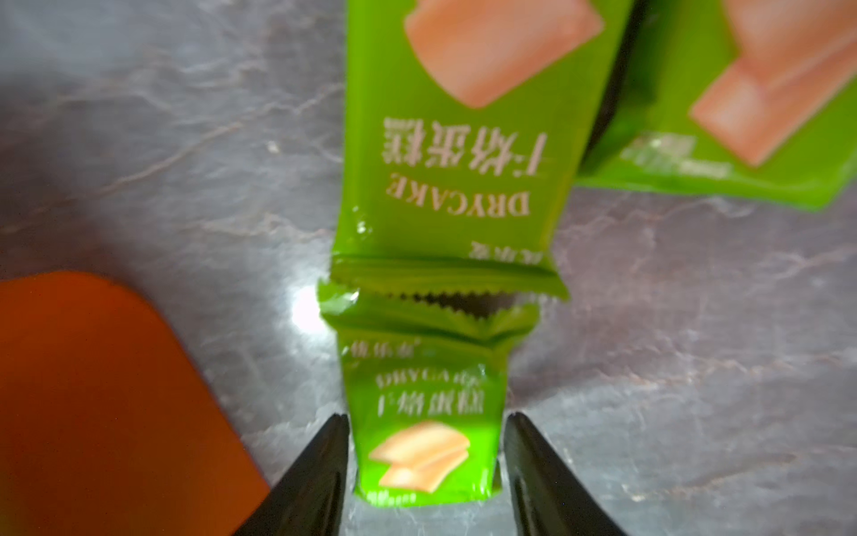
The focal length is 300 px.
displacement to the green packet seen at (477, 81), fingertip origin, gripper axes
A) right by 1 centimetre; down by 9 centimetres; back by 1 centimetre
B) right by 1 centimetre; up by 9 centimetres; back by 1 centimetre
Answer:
B)
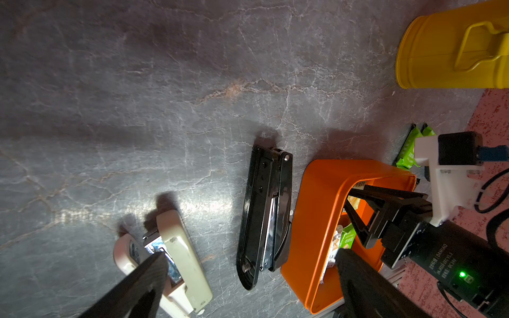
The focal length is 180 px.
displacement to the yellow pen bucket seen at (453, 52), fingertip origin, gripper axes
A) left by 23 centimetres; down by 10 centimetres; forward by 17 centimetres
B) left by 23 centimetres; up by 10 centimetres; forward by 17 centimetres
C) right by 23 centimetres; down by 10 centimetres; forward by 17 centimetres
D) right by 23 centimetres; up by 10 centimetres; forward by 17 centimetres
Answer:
D)
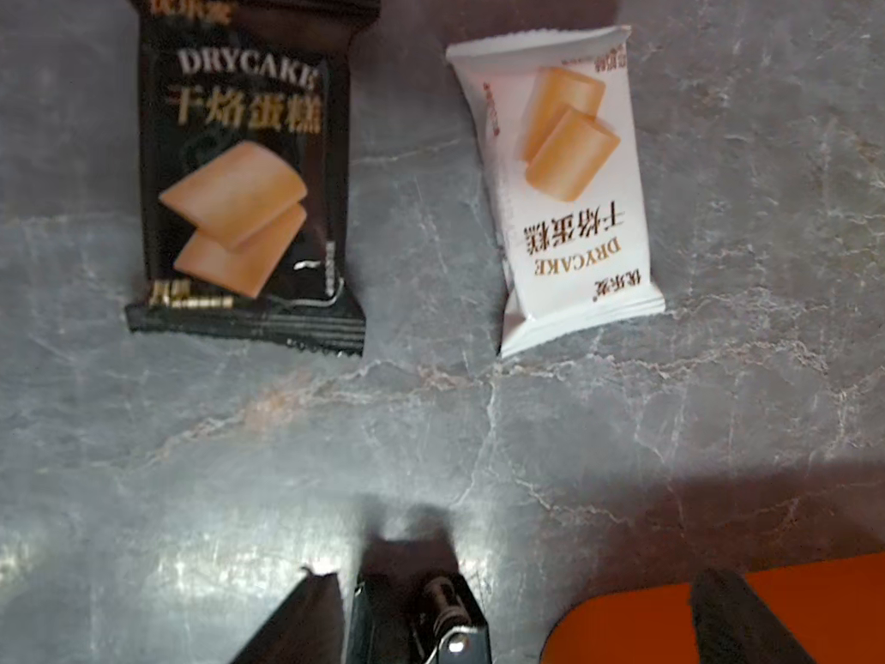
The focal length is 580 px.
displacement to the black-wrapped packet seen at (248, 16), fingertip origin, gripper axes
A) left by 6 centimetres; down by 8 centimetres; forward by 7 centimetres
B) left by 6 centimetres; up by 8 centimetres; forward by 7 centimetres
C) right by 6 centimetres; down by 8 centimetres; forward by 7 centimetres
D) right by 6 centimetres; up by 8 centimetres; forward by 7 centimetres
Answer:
B)
